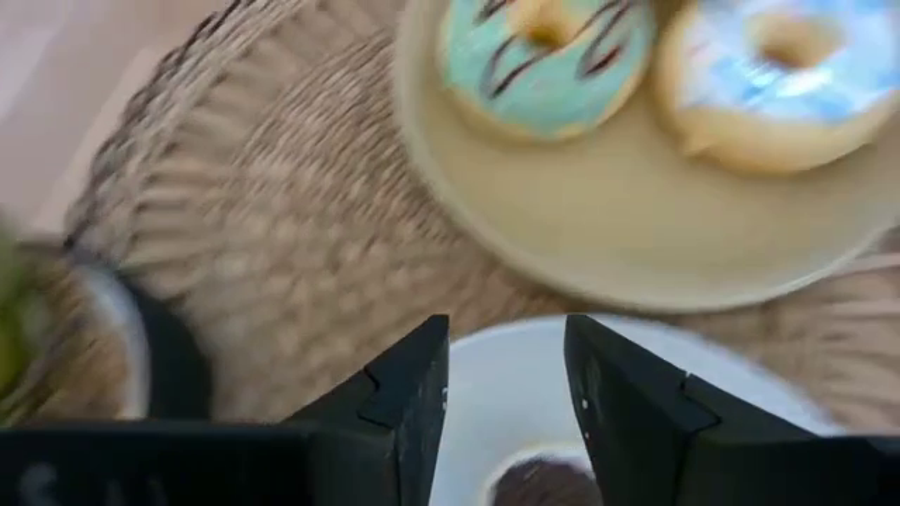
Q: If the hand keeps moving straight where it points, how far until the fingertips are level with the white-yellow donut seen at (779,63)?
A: 0.09 meters
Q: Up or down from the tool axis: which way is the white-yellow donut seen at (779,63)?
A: Up
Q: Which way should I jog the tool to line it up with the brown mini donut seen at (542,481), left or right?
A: Right
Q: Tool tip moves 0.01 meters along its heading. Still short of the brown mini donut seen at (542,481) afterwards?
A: Yes
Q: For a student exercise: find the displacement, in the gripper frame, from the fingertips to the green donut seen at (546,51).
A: Right: 0.02 meters, then up: 0.07 meters, then forward: 0.09 meters
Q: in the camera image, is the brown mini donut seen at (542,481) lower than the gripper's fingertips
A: Yes
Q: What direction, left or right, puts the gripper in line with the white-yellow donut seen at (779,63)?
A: Right
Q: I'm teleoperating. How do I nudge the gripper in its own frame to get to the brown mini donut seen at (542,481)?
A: Right: 0.02 meters, then down: 0.07 meters, then forward: 0.02 meters
